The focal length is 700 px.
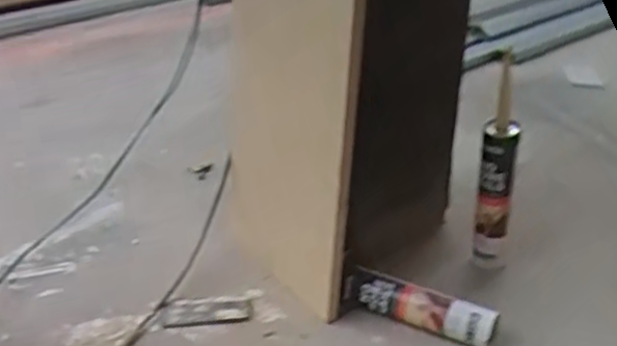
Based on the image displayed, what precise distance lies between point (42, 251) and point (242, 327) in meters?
0.330

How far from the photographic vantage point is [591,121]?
127.3 centimetres

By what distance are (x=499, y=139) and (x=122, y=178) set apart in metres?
0.578

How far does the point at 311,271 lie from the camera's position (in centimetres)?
93.9

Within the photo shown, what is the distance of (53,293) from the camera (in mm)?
982

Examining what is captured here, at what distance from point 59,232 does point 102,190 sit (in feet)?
0.289

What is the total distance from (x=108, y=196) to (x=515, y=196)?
2.098ft

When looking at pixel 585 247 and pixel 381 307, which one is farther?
pixel 585 247

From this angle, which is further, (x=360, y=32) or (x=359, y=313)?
(x=359, y=313)

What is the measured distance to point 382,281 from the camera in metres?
0.880

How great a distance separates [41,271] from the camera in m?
1.001

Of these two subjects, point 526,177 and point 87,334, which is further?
point 526,177

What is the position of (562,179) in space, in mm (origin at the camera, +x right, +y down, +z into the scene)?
(408, 10, 1132)

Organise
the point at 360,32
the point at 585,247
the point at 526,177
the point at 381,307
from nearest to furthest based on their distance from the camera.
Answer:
the point at 360,32
the point at 381,307
the point at 585,247
the point at 526,177

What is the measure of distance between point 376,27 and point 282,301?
0.402 metres

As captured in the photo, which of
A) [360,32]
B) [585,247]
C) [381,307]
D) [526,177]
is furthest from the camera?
[526,177]

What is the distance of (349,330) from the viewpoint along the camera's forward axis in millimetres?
874

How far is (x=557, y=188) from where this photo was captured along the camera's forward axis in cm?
111.5

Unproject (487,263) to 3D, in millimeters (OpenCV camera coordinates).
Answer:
(249, 126, 977)

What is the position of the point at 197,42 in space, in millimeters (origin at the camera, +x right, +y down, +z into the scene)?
(-177, -209, 1116)

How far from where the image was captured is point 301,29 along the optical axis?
851 mm

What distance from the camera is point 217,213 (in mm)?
973

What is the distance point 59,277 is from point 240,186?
29.4 cm
